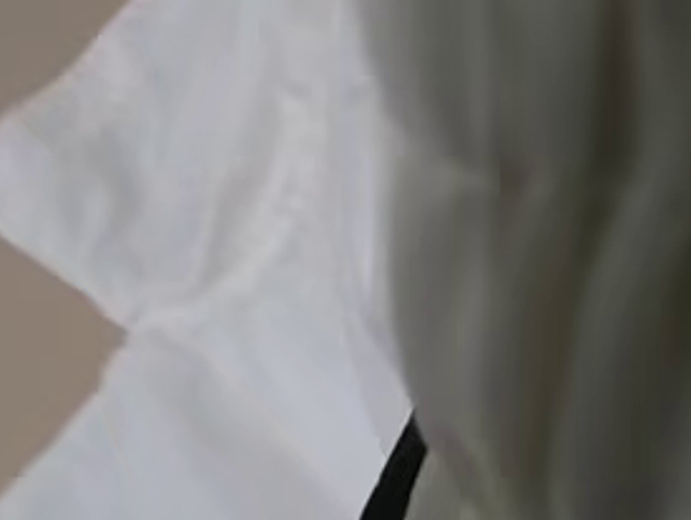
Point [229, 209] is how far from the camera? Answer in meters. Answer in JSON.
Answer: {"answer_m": 0.326}
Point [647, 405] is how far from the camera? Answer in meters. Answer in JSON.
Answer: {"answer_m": 0.085}
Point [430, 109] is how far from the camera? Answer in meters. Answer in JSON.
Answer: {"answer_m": 0.078}
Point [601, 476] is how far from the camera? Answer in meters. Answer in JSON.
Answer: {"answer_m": 0.084}
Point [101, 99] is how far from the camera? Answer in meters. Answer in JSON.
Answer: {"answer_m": 0.385}
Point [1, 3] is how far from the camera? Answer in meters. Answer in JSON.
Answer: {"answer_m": 0.442}
